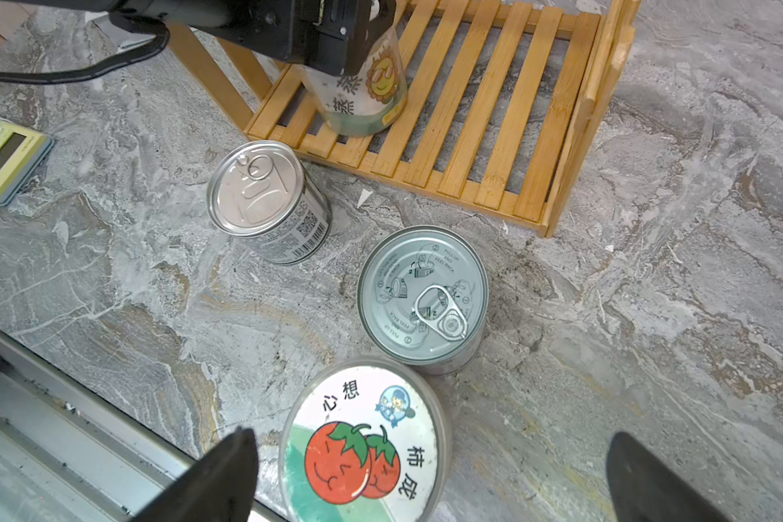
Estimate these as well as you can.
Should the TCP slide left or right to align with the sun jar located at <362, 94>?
left
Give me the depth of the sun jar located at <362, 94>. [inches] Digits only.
11.4
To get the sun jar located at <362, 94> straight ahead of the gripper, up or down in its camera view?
up
